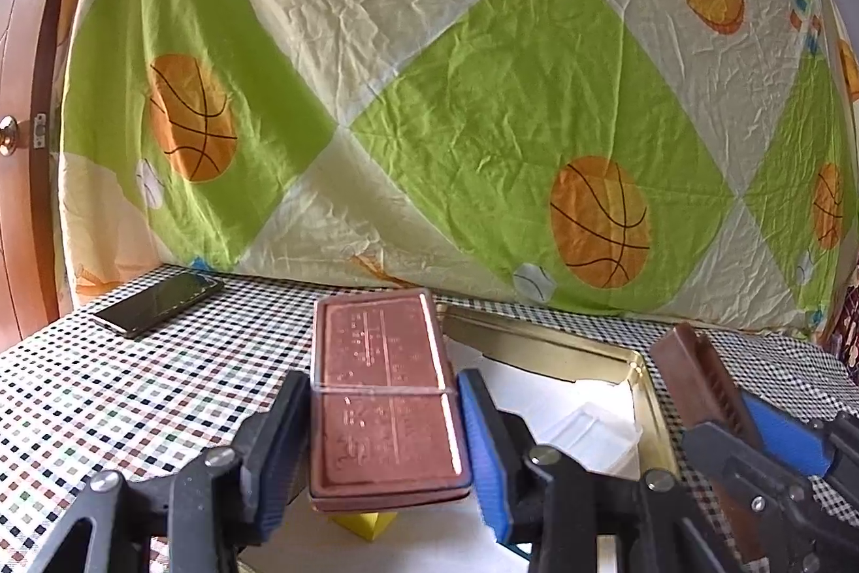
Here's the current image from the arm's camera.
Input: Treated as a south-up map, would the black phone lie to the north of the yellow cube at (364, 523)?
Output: No.
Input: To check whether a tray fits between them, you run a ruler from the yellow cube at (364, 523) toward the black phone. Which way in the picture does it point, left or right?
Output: Left.
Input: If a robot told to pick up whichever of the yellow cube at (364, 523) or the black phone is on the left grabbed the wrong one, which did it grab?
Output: The yellow cube.
